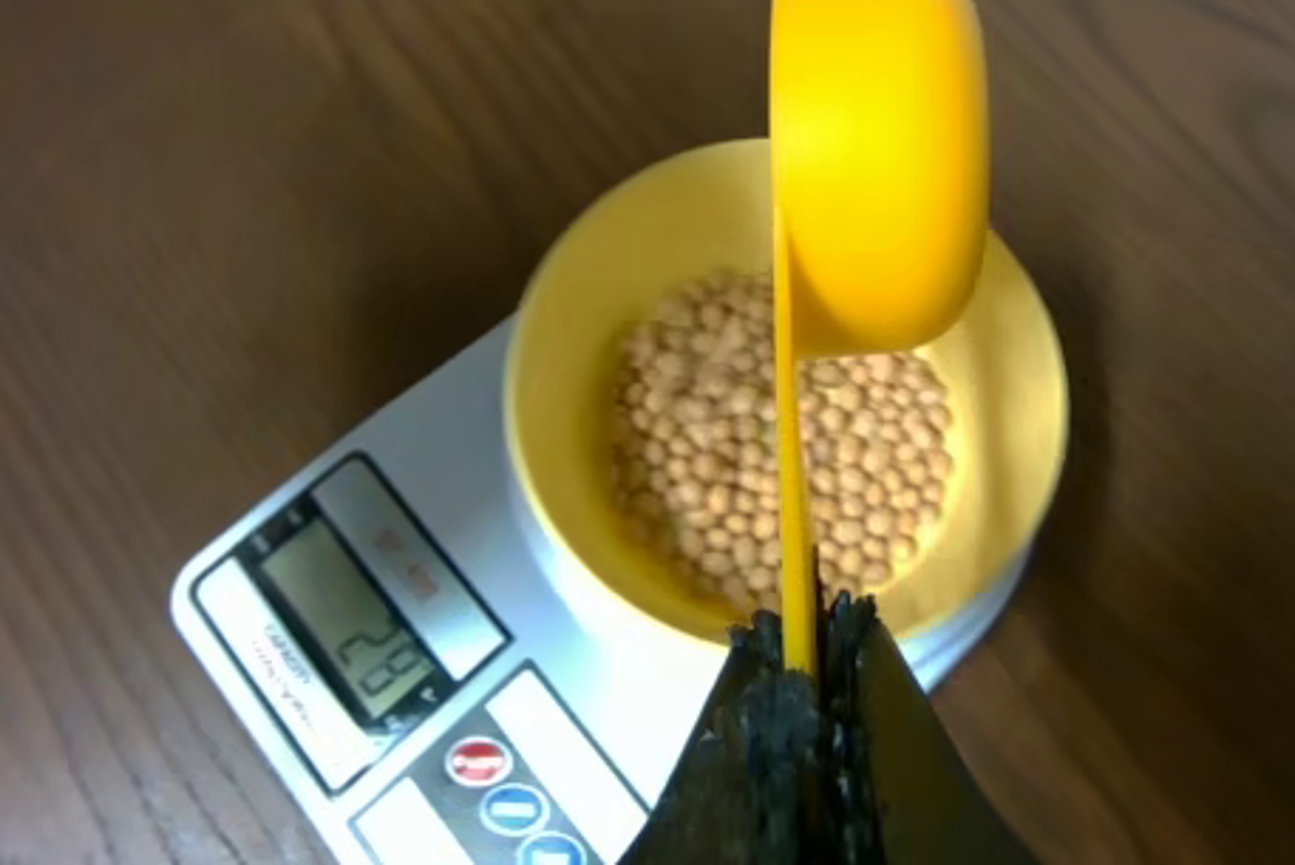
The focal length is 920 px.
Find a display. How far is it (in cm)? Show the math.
Pixel: (369, 645)
Opposite edges: (289, 536), (402, 693)
Apparent span = √((402 - 289)² + (693 - 536)²) = 193 px
True span ≈ 5.0 cm
Depth = focal length · true span / apparent span = 920 · 5.0 / 193 = 23.8 cm
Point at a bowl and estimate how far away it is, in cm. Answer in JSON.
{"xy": [675, 225], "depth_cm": 22.2}
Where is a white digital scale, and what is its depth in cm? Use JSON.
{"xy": [463, 699], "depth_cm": 22.4}
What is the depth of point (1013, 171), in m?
0.324
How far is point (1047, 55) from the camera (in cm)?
34.6
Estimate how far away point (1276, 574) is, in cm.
27.6
